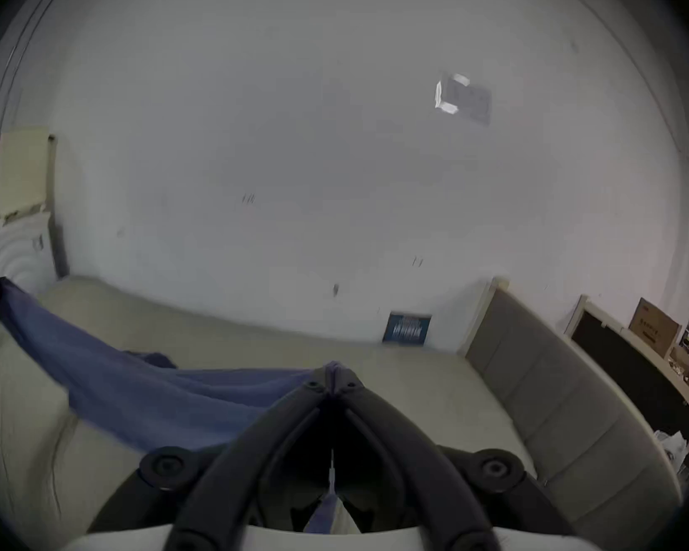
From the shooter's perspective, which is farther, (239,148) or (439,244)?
(439,244)

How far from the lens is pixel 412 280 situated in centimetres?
85.0

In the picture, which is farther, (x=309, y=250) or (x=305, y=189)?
(x=309, y=250)

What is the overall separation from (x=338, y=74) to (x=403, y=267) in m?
0.693

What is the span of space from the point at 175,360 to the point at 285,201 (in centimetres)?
59.6

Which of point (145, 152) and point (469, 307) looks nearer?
point (145, 152)

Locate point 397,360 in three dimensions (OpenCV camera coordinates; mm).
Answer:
(183, 291, 771)

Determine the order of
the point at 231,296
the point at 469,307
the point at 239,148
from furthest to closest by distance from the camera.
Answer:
the point at 469,307 → the point at 231,296 → the point at 239,148

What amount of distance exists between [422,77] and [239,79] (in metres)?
0.609

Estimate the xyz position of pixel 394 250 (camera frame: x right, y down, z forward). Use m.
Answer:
(0.174, -0.085, 0.804)

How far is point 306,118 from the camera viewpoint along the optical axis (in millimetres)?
623

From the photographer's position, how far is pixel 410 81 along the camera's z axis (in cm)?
58.6

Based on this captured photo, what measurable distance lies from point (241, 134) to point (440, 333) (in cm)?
106.5

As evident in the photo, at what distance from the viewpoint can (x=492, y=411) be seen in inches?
21.06

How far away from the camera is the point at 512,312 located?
25.67 inches

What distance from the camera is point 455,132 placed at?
65.6 centimetres

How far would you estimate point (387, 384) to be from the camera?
2.151 feet

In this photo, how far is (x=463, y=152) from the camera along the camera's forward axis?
68.5 cm

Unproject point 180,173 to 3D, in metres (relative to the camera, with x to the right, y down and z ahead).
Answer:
(-0.571, -0.352, 0.647)

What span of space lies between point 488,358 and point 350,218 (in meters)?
0.678

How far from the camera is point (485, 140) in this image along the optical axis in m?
0.667

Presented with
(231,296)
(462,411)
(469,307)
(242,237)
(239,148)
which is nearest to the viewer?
(462,411)

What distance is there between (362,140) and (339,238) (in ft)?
1.076
